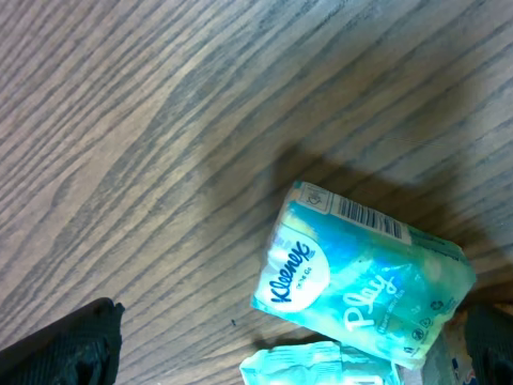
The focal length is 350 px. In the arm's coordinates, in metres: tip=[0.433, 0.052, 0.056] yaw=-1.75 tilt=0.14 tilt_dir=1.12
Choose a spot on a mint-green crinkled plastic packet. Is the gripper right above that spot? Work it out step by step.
Mint-green crinkled plastic packet: at (364, 279)
Spot straight below the gripper: (314, 251)
Error right in the picture ≈ 0.019 m
Error up in the picture ≈ -0.010 m
Picture right, in the arm's axes = (cos(yaw), sin(yaw)) = (cos(-1.75), sin(-1.75)) = (-0.178, -0.984)
Picture up, in the arm's axes = (-sin(yaw), cos(yaw)) = (0.984, -0.178)
Move = error right · picture right + error up · picture up = 0.019 · (-0.178, -0.984) + (-0.010) · (0.984, -0.178) = (-0.013, -0.017) m
Target = tip + move = (0.433, 0.052) + (-0.013, -0.017) = (0.420, 0.035) m
Distance to move = √((-0.013)² + (-0.017)²) = 0.021 m
Lined up (within 0.02 m)? 0.021 ≥ 0.02, so no
